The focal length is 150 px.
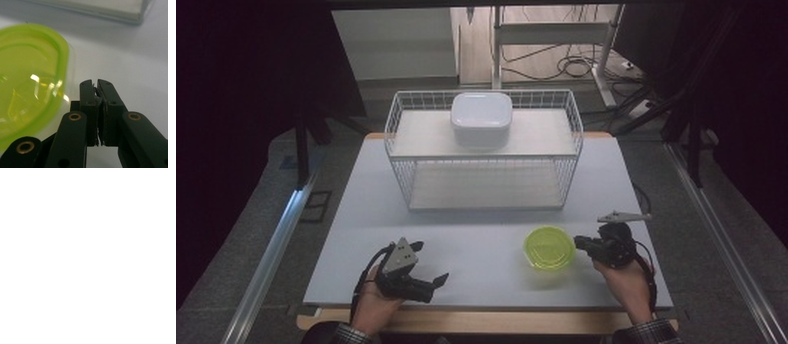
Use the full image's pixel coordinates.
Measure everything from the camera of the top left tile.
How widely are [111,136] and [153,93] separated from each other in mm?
89

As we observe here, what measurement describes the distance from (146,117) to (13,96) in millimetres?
141

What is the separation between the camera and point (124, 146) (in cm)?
6.7

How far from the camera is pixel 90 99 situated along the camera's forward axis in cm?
8.1

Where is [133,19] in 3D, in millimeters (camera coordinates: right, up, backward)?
(59, 77, -182)

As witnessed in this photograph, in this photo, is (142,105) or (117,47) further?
(117,47)

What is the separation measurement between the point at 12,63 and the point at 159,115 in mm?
167

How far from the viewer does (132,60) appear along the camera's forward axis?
0.166m

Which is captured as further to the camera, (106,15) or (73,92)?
(106,15)

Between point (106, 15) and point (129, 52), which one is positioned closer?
point (129, 52)

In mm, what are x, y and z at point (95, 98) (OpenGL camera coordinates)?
(6, -8, -84)

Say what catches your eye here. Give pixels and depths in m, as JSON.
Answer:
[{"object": "green-lidded container", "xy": [3, 87], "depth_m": 0.171}]

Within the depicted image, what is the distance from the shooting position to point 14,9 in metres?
0.255

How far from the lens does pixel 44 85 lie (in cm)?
16.1

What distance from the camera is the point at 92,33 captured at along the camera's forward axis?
19.5 cm

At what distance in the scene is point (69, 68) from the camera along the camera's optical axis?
0.180 meters

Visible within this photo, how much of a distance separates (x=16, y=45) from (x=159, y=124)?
177mm

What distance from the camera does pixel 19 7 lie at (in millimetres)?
253
